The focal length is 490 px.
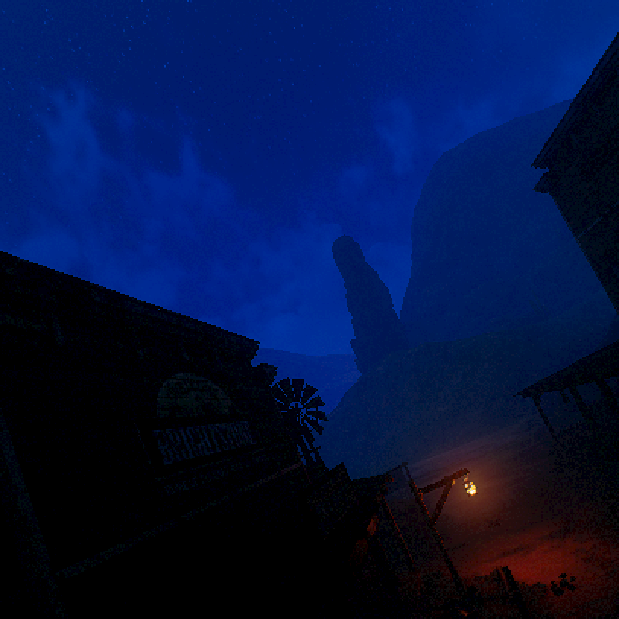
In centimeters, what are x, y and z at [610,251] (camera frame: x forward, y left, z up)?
(1969, -1241, 229)

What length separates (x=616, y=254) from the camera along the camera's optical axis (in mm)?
19326

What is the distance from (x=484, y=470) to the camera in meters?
28.4

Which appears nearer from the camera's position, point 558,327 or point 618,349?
point 618,349

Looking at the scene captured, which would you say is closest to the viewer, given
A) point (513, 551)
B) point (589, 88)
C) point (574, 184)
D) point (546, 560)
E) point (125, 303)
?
point (125, 303)

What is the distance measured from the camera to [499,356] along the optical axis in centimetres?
5537

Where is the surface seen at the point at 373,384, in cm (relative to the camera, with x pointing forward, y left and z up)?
(7757, -1050, -1242)

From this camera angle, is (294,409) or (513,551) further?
(294,409)

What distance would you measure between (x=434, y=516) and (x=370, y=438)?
57900 mm

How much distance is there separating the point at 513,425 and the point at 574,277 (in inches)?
1710

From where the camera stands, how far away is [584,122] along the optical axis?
18.6 metres

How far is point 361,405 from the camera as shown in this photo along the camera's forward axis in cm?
7751

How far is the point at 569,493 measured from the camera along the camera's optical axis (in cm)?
1686

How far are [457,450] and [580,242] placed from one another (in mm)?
28042

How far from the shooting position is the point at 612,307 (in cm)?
5979

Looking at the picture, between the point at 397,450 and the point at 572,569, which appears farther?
the point at 397,450

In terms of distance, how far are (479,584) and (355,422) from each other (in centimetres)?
6471

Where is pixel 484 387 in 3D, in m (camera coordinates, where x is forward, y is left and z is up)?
(53.23, -19.79, -8.95)

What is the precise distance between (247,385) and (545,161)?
16838 millimetres

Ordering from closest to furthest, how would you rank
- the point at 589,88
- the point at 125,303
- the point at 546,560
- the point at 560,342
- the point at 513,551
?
the point at 125,303 < the point at 546,560 < the point at 513,551 < the point at 589,88 < the point at 560,342

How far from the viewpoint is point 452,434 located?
52529mm

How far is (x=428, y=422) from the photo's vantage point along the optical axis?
5630cm

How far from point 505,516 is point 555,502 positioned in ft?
6.52
